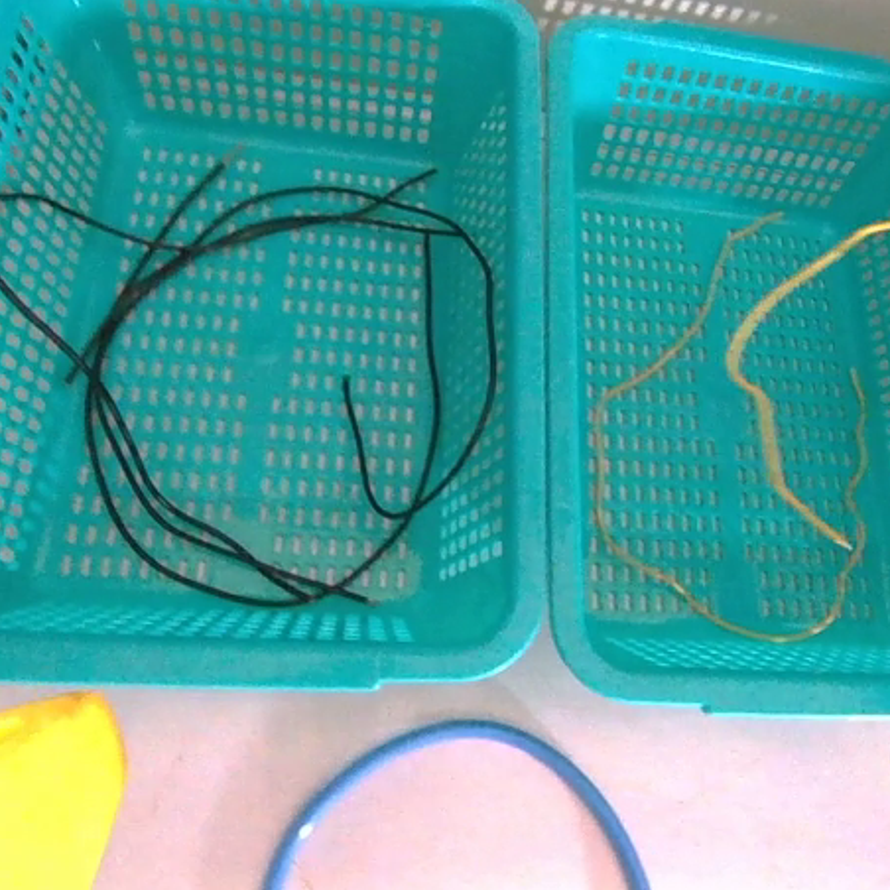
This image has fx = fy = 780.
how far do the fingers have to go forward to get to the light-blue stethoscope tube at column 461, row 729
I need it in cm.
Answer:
21.1
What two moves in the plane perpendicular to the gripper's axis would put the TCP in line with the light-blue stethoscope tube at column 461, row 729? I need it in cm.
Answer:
2.0 left, then 21.8 down
